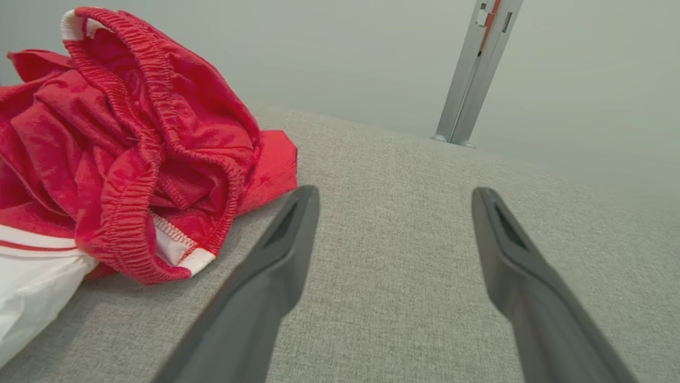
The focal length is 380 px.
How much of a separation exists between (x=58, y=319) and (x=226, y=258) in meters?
0.089

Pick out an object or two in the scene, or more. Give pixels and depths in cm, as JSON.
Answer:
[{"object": "garment", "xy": [110, 159], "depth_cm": 22.4}]

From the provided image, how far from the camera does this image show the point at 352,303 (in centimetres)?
23.9

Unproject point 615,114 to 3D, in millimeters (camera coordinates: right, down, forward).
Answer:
(538, -150, 682)

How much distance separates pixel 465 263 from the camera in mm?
277

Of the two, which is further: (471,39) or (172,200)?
(471,39)

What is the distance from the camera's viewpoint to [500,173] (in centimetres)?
40.4

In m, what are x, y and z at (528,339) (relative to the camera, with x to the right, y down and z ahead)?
(0.035, 0.028, 0.067)

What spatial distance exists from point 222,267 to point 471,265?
0.173 metres

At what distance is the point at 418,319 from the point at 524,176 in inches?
9.90

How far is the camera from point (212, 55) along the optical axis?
75.6 centimetres

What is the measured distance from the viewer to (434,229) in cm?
30.3

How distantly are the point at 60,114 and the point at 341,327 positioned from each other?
0.619 ft

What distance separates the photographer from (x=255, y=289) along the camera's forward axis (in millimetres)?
77

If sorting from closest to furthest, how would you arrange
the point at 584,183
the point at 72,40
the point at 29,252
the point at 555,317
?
1. the point at 555,317
2. the point at 29,252
3. the point at 72,40
4. the point at 584,183

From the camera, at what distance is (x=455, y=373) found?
8.30 inches

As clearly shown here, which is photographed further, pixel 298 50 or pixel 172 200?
pixel 298 50

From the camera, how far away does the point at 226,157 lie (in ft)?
0.814
